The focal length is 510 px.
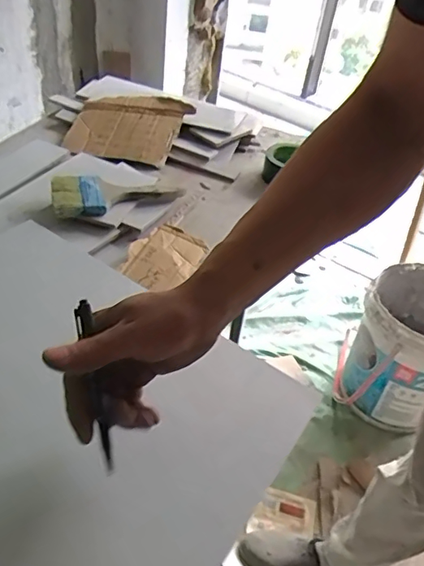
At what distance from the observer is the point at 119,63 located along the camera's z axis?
4.883 feet

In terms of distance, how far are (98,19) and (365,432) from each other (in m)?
1.369

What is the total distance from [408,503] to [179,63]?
1309 mm

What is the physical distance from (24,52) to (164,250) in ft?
2.806

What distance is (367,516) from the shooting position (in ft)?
3.223

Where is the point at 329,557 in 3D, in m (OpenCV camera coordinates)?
(0.236, 0.555, 1.040)

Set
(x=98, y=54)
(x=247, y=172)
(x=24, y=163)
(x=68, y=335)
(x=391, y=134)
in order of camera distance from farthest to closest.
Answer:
(x=98, y=54), (x=247, y=172), (x=24, y=163), (x=68, y=335), (x=391, y=134)

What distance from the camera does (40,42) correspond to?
4.245 ft

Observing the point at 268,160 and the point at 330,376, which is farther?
the point at 330,376

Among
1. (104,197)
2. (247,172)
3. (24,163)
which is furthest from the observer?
(247,172)

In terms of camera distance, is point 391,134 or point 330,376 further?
point 330,376

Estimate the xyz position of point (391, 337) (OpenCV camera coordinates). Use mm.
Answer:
(427, 132, 1243)

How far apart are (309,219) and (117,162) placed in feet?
1.779

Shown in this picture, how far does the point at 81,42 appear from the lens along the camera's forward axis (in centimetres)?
141.1

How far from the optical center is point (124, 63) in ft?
4.919

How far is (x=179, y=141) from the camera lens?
974 millimetres

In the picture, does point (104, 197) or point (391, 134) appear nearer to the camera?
point (391, 134)

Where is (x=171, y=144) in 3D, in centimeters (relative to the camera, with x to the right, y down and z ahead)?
(-7.8, -26.4, 96.8)

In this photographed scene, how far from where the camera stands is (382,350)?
1.274 m

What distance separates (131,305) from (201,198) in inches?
19.18

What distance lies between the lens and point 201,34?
1.536m

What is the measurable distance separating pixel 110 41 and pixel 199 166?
0.745 meters

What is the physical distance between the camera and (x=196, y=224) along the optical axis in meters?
0.805
